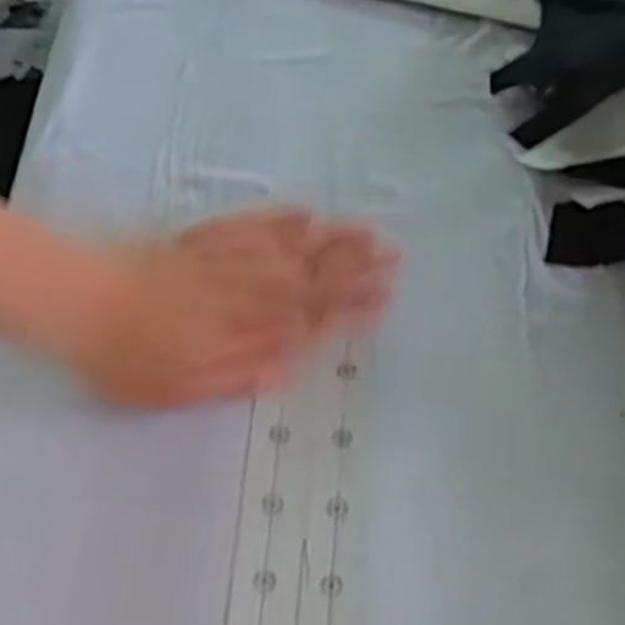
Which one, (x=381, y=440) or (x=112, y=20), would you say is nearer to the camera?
(x=381, y=440)

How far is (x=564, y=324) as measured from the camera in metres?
0.473

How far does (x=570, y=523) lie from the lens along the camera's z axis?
1.387 feet

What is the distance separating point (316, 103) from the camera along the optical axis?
557 millimetres

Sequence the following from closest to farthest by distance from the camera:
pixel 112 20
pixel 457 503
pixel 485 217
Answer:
pixel 457 503, pixel 485 217, pixel 112 20

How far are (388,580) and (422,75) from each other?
29.2cm

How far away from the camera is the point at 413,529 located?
432 millimetres

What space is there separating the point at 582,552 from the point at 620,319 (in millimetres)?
117

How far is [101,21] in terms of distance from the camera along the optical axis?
0.584 metres

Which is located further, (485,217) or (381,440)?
(485,217)

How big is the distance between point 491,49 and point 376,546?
0.996 ft

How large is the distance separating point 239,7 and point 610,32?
227mm

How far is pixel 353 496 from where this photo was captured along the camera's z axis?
441mm

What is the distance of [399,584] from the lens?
42.1cm

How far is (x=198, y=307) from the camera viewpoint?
0.436 m

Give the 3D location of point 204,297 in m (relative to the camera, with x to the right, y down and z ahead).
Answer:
(-0.050, -0.007, 0.438)

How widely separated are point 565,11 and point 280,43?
170 millimetres

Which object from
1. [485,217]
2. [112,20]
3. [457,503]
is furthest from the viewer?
[112,20]

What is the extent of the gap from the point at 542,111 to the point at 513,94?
0.084 ft

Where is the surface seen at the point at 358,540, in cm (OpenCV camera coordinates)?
(2.0, 10.1, 43.2)

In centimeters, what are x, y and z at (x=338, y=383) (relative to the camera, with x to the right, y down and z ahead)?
(1.2, 3.4, 46.2)

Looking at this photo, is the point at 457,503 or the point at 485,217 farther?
the point at 485,217

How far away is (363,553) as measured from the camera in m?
0.429
